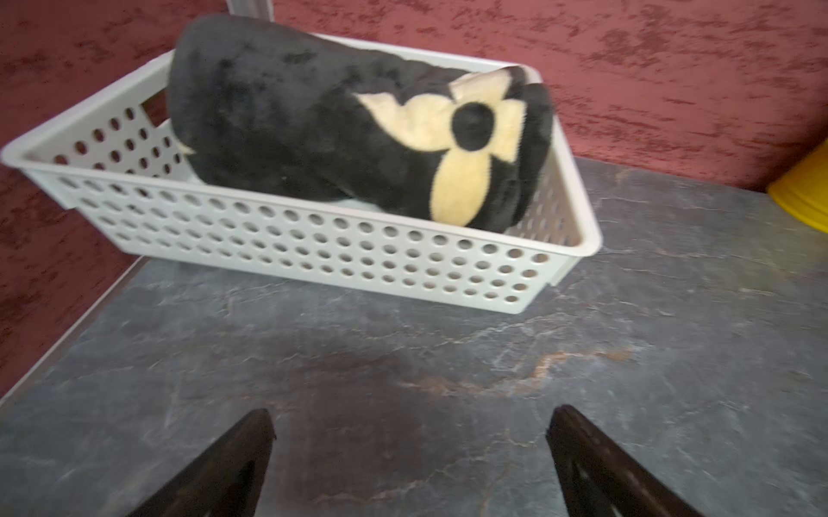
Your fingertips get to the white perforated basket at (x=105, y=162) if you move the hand 0.210 metres to the left, 0.052 metres up and 0.142 metres forward.
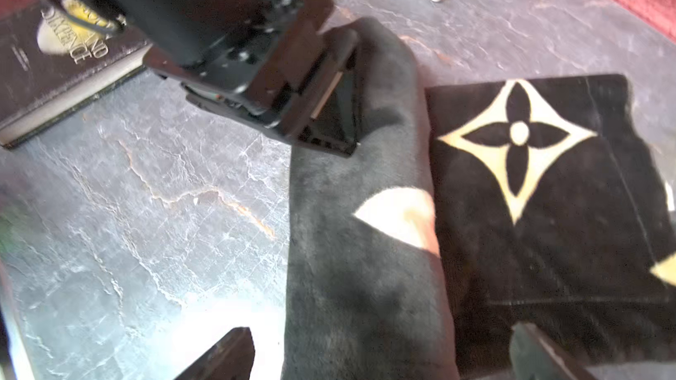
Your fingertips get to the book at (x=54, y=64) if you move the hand 0.343 metres to the left, 0.065 metres up and 0.248 metres forward.
